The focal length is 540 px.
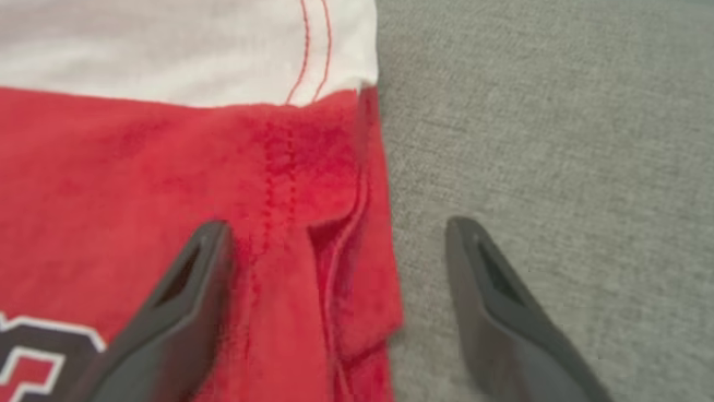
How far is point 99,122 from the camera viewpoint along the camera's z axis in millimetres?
126

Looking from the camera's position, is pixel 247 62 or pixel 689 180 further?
pixel 247 62

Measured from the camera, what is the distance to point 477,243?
96mm

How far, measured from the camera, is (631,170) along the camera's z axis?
0.114 meters

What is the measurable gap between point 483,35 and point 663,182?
2.47 inches

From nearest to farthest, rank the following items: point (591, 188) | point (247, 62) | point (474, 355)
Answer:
point (474, 355) < point (591, 188) < point (247, 62)

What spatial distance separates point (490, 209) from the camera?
10.9cm

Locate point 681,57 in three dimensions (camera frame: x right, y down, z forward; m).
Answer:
(0.081, -0.036, 0.138)

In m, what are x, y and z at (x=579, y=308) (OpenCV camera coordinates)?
(0.038, 0.018, 0.095)

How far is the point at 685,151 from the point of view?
0.117 m

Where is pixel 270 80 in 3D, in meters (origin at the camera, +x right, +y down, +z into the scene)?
(-0.021, -0.030, 0.132)

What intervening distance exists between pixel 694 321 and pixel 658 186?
0.030m

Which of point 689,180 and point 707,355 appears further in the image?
point 689,180

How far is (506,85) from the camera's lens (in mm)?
135

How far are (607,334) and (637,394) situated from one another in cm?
1.0

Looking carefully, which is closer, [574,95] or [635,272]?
[635,272]

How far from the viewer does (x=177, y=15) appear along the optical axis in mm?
138

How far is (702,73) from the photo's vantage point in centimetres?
13.4

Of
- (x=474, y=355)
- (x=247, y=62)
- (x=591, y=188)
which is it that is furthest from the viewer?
(x=247, y=62)

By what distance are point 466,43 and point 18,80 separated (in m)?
0.120

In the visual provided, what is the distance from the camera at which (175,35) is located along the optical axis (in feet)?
0.452

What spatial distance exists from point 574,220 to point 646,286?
0.017 meters
